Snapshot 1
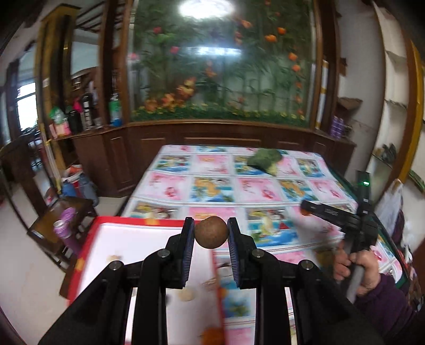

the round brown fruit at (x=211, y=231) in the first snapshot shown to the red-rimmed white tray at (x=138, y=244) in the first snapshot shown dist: 10.4 inches.
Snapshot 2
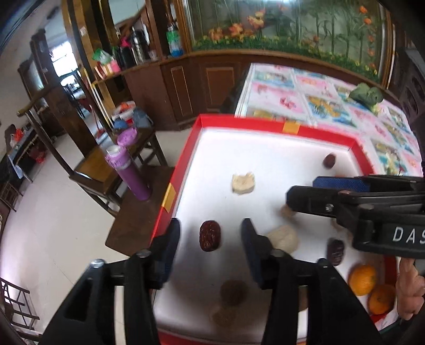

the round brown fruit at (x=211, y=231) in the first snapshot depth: 4.2 inches.
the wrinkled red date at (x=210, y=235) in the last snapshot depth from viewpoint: 5.2 inches.
